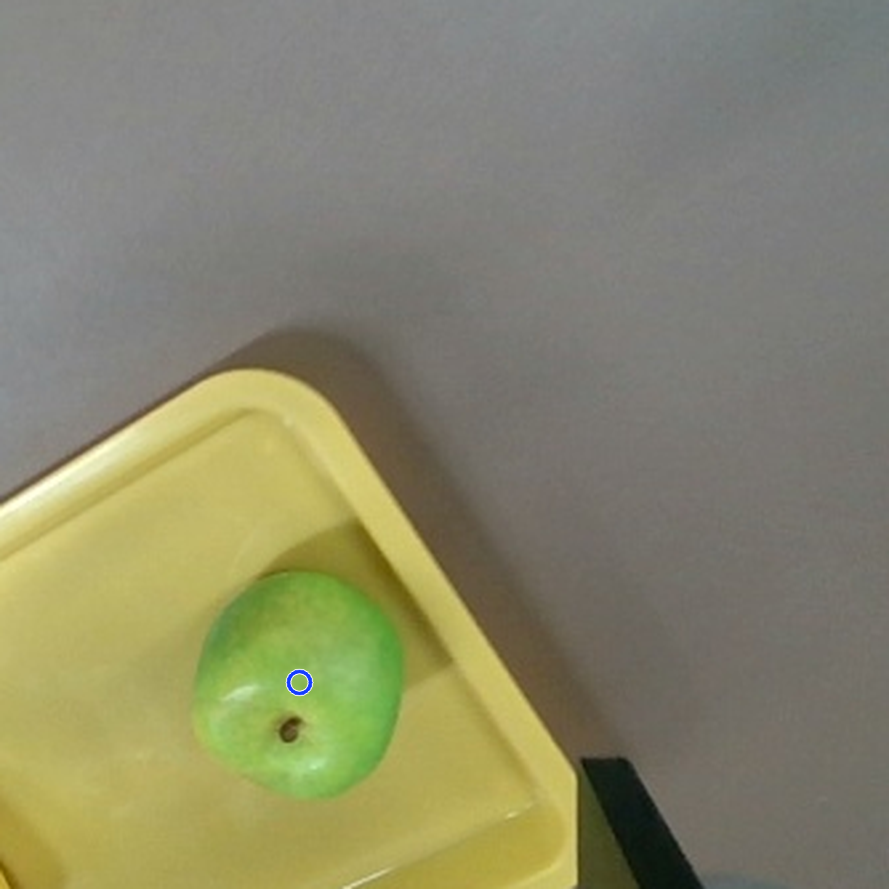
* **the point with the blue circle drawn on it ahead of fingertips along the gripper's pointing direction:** 18.8 cm.
